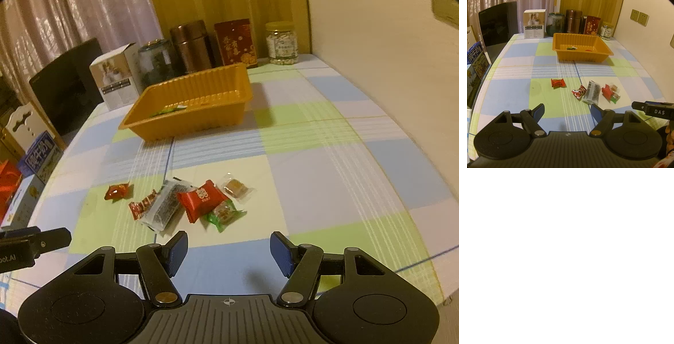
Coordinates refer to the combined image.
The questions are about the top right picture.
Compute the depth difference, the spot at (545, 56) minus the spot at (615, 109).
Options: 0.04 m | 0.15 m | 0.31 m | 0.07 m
0.15 m
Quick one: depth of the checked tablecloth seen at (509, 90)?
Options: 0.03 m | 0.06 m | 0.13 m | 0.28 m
0.28 m
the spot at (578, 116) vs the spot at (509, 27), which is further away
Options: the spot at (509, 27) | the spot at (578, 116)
the spot at (509, 27)
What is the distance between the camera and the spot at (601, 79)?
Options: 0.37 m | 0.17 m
0.37 m
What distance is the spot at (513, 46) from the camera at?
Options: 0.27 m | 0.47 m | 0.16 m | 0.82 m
0.47 m
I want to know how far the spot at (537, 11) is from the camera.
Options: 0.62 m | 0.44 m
0.44 m
